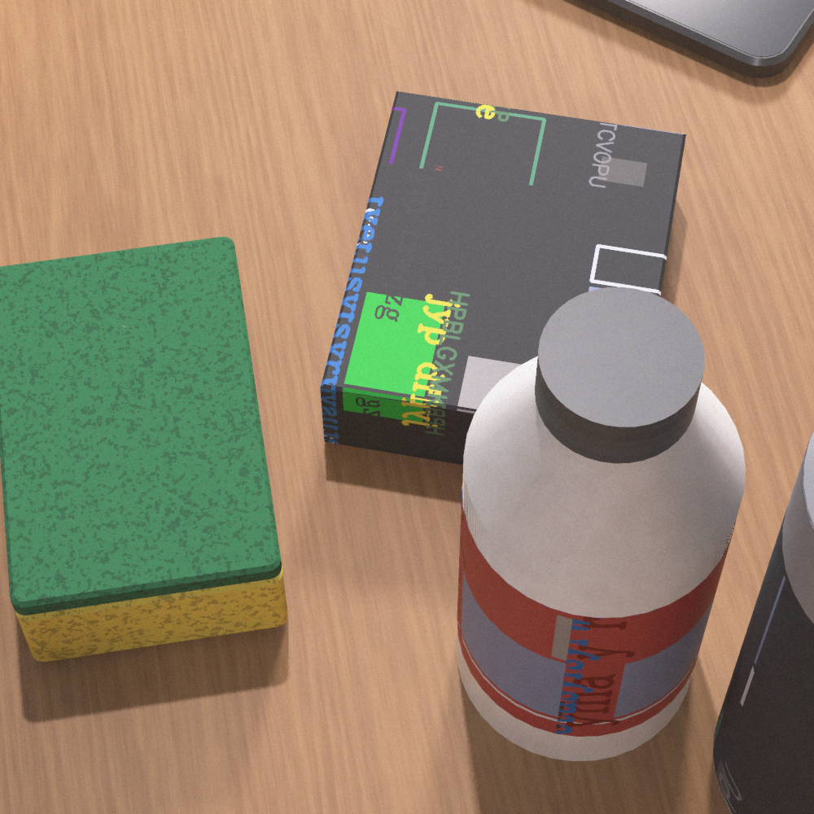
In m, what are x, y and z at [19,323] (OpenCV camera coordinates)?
(-0.092, -0.020, 0.484)

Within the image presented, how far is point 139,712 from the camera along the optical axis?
0.467 metres

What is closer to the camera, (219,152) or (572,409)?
(572,409)

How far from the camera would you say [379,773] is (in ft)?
1.507

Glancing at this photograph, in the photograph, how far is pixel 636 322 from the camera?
0.370 meters

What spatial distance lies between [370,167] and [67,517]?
0.144 m

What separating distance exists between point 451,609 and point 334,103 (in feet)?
0.515

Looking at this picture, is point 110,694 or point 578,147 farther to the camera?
point 578,147

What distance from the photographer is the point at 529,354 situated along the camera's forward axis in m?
0.485

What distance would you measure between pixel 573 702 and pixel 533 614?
38 mm

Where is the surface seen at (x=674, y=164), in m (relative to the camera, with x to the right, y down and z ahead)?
(0.068, -0.062, 0.515)

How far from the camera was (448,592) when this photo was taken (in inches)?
19.01

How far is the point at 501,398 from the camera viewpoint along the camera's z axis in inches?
15.61

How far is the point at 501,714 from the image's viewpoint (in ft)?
1.491

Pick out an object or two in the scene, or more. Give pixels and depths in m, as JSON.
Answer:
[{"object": "box", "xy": [483, 259], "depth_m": 0.500}, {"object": "bottle", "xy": [594, 528], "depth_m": 0.379}]

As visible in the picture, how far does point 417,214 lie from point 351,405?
0.055 m

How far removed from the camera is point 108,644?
46.9cm

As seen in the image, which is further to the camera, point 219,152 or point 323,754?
point 219,152
